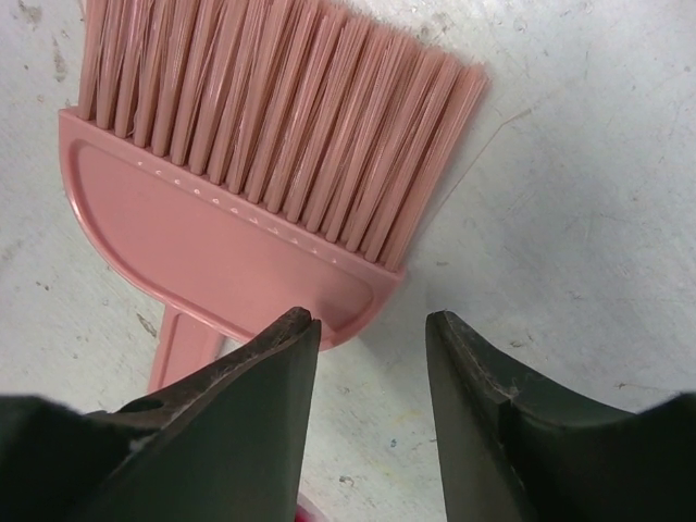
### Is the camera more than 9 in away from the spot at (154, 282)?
No.

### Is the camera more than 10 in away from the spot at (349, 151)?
No.

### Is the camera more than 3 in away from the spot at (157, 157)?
Yes.

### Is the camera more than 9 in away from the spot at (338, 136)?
No.

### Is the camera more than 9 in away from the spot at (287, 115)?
No.

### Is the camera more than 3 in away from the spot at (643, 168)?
Yes.

